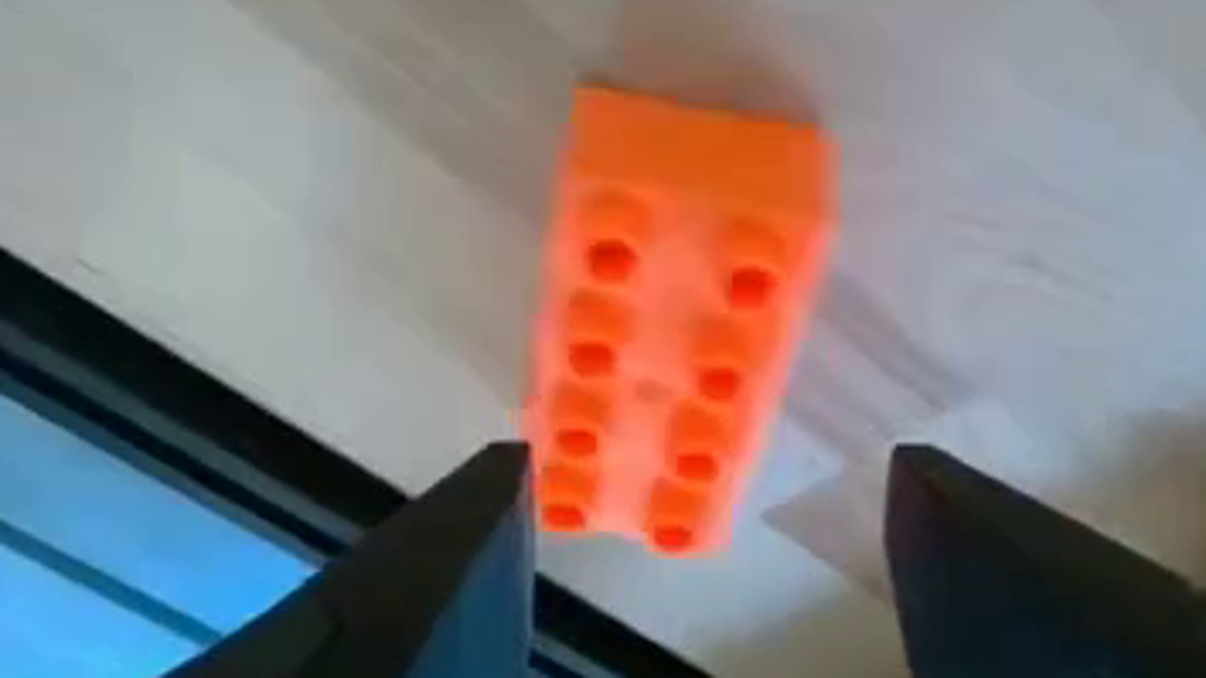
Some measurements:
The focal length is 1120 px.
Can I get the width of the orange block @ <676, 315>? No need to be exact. 3cm
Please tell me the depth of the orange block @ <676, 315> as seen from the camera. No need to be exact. 15cm
